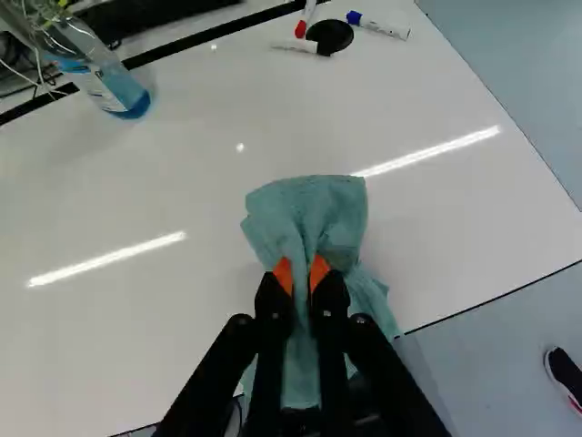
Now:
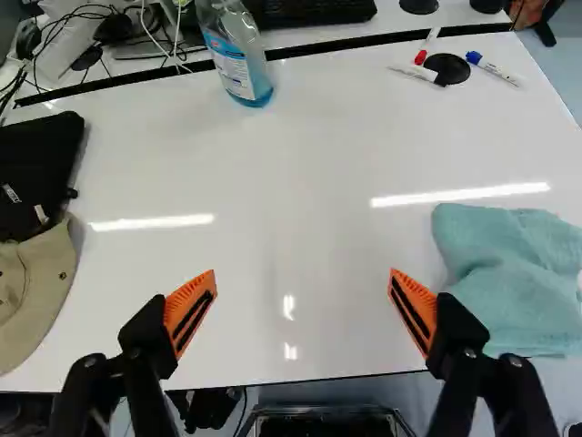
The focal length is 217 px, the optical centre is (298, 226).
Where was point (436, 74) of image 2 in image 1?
[316, 44]
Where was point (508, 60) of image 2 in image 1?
[391, 13]
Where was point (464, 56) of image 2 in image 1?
[345, 19]
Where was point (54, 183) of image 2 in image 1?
out of view
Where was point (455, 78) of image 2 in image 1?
[338, 45]
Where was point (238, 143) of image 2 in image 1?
[122, 161]
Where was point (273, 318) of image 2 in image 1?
[181, 341]
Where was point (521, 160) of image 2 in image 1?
[411, 117]
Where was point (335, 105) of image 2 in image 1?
[219, 98]
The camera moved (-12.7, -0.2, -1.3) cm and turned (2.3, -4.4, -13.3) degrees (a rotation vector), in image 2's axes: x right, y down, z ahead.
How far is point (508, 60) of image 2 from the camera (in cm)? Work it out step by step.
Same point in image 1: (391, 13)
Lens distortion: too large to triangulate
Estimated depth ~ 41.6 cm
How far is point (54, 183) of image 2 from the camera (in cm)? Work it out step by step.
Same point in image 1: out of view, so can't triangulate
Estimated depth ~ 37.3 cm
